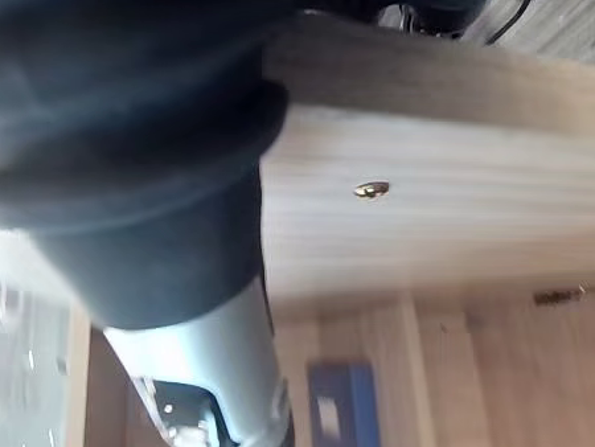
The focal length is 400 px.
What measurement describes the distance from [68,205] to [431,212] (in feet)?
0.402

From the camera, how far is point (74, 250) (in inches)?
2.51

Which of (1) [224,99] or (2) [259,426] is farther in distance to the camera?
(2) [259,426]

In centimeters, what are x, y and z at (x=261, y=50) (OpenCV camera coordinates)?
(-0.6, -2.6, 6.2)

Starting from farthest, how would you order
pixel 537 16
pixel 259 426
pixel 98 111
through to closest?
pixel 537 16 > pixel 259 426 > pixel 98 111

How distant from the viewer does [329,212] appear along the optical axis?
143mm

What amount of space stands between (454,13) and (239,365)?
122 mm

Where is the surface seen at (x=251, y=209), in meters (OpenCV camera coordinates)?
(-0.008, -0.002, 0.072)

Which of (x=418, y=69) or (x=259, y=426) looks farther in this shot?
(x=259, y=426)

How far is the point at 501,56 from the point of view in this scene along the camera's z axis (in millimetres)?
99

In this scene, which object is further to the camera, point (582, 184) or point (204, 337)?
point (582, 184)

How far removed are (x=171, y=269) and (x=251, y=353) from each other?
40 millimetres

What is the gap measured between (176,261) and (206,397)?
4.9 cm

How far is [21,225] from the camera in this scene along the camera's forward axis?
60 mm

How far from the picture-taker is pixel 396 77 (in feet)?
0.277

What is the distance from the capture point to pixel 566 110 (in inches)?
4.39

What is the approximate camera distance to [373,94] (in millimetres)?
83

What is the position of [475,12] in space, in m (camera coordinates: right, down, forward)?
(0.079, -0.094, 0.185)

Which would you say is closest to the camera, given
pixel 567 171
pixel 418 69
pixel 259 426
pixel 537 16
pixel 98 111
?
pixel 98 111

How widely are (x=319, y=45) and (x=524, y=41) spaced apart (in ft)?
3.293

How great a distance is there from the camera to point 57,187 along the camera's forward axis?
0.054 m

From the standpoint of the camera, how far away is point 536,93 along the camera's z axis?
106 millimetres

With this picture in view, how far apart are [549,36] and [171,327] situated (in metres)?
1.007
